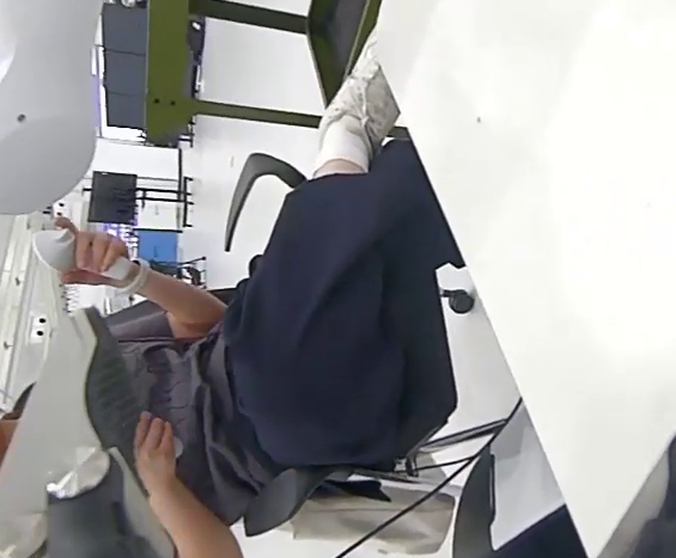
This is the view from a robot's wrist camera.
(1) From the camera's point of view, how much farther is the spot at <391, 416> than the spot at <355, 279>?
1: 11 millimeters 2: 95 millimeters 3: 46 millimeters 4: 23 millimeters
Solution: 2
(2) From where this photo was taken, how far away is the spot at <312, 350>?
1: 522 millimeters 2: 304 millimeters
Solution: 1
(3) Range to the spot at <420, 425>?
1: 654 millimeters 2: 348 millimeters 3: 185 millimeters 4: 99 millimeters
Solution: 1
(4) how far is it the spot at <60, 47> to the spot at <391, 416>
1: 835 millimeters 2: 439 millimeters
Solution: 2
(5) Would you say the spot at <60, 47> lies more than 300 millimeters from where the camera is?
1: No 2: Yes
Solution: 2
